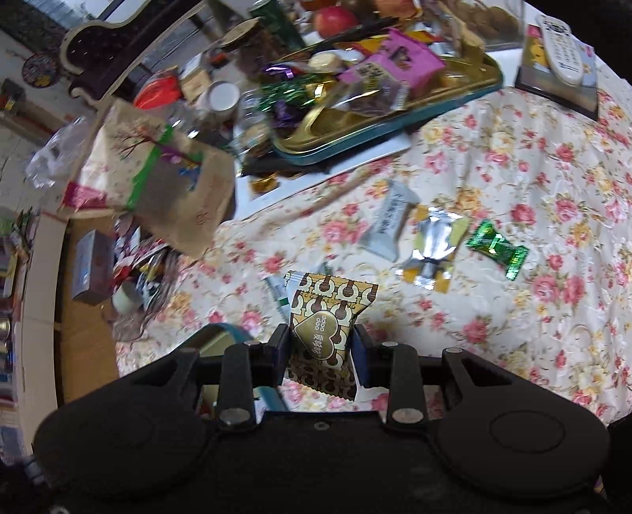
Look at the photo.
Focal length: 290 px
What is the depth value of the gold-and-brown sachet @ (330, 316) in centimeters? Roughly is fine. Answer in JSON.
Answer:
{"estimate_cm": 13}
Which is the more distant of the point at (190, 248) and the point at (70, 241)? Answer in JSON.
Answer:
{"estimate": "point at (70, 241)"}
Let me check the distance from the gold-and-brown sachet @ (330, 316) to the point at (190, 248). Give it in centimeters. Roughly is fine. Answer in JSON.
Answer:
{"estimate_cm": 31}
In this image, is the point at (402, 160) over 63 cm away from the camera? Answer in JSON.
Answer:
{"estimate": false}
